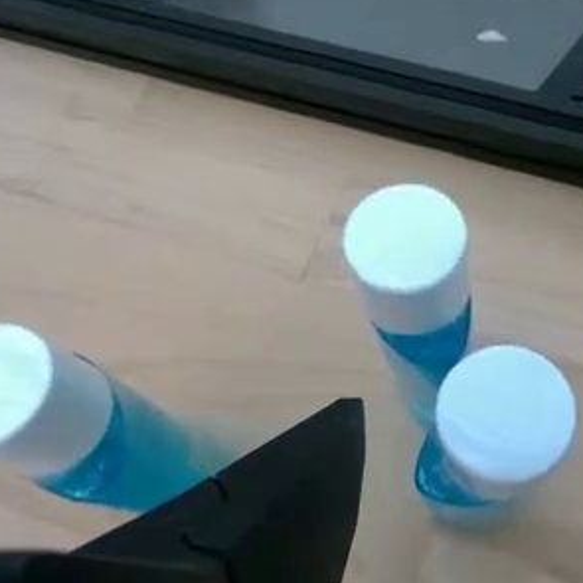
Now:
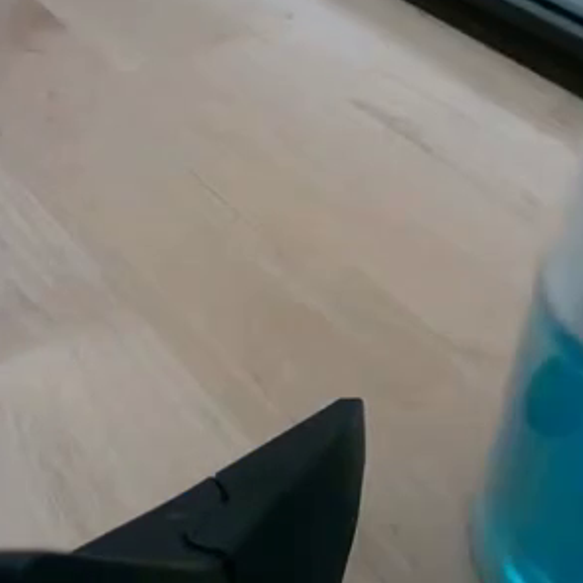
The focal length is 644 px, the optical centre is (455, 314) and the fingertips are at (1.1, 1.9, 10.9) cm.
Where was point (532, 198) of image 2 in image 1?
[137, 206]
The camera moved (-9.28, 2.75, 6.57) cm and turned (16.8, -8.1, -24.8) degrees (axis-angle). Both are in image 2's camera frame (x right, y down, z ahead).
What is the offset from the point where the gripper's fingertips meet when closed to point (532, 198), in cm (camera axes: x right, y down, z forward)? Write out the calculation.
In image 1: (137, 206)
Lens distortion: small
Corrected for the turn = (137, 206) rotated by (-16.8, 8.1, 24.8) degrees = (278, 296)
Shift in x = 278 - 532 = -254 px
Pixels from centre = 278 - 455 = -177 px
Depth = (focal length * move right - pixels from centre * move ahead) / shift = (644 * (-9.28) - (-177) * 6.57) / (-254) = (-5976.32 - (-1162.89)) / (-254) = -4813.43 / (-254) = 19.0 cm
Right of the camera = (x - centre x) * depth / focal length = (532 - 455) * 19.0 / 644 = 2.3 cm
Down from the camera = (y - centre y) * depth / focal length = (198 - 314) * 19.0 / 644 = -3.4 cm
Offset = (right, down, depth) - fingertips = (2.3, -3.4, 19.0) - (1.1, 1.9, 10.9) = (1.2, -5.3, 8.1) cm
Between the fingers? no
